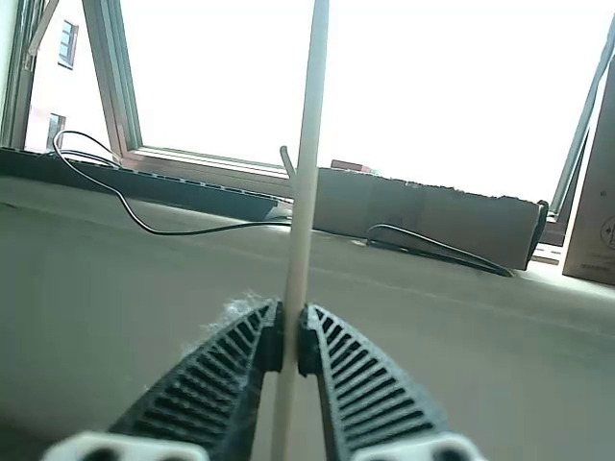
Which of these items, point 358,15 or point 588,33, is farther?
point 358,15

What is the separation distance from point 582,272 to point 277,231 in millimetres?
263

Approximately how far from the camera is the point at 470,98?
2.156 feet

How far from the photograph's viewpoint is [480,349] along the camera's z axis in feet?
1.12

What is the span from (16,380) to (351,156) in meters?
0.56

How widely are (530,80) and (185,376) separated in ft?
2.20

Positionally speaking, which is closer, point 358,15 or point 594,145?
point 594,145

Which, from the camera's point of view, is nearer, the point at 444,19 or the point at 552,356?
the point at 552,356

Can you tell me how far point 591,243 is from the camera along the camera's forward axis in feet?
1.21

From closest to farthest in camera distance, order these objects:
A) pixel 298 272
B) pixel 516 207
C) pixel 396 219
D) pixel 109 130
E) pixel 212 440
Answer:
pixel 212 440 < pixel 298 272 < pixel 516 207 < pixel 396 219 < pixel 109 130

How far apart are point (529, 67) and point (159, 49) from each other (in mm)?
606

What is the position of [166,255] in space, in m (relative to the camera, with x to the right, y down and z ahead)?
(-0.145, 0.024, 0.415)

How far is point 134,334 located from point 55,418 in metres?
0.14

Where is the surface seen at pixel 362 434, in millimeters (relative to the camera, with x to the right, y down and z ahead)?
(8, 37, 80)

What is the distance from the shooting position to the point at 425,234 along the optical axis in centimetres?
32.7

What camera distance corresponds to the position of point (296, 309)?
125 millimetres

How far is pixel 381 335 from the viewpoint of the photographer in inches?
14.22

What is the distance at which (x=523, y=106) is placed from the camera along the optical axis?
64.1 cm

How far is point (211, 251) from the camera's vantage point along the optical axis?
15.79 inches

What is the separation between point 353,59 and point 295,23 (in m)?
0.10

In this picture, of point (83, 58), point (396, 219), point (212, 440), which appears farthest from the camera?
point (83, 58)

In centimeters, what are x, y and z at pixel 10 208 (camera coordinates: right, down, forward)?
(-33.0, -2.4, 46.4)

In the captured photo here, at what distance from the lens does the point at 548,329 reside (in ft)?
1.05
